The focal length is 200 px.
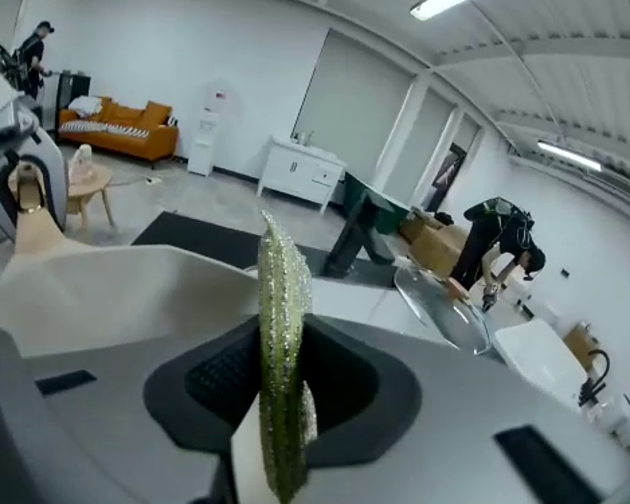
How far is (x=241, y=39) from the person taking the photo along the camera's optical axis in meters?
1.66

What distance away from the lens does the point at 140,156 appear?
1.77 metres

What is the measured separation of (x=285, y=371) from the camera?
3.24 inches

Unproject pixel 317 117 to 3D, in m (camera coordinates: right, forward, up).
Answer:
(0.088, 2.582, 1.948)

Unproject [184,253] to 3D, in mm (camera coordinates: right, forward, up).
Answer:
(-132, 183, -5)

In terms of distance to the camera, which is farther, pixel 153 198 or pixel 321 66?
pixel 321 66

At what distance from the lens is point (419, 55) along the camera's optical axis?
1977mm

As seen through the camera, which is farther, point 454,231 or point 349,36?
point 454,231

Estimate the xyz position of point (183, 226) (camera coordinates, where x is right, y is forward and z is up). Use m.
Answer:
(-0.266, 0.358, 0.045)

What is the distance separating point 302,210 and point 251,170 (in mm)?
1010

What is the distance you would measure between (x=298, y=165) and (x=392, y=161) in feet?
5.52

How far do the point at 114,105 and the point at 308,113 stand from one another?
2.86 metres

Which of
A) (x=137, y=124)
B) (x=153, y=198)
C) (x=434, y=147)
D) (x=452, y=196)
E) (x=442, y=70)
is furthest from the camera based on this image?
(x=452, y=196)

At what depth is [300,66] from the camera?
6.679 feet

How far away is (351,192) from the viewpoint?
9.502ft

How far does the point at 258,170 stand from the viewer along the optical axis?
2804 millimetres

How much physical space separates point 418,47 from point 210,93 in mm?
3006

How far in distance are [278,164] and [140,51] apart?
8.881 ft

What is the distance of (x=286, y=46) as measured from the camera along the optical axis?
183.7cm

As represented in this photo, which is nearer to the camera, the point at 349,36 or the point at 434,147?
the point at 349,36

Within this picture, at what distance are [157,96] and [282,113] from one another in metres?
1.87

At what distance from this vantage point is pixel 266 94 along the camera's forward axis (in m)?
2.18

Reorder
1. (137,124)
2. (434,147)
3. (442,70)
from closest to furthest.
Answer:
(137,124)
(442,70)
(434,147)
